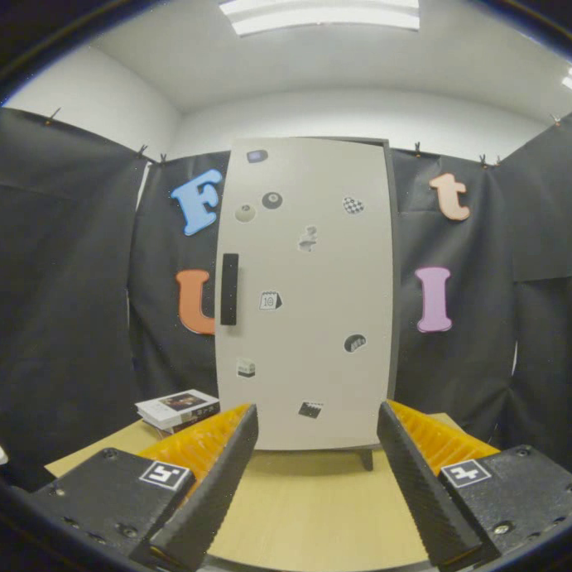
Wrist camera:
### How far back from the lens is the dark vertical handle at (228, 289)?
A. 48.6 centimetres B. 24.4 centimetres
A.

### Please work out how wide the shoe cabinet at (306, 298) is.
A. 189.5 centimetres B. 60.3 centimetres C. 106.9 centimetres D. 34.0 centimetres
D.

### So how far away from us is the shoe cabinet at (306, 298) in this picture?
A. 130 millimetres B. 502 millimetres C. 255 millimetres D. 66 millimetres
B.

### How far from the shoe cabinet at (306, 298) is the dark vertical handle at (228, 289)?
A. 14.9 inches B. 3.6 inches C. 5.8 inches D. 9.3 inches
C.

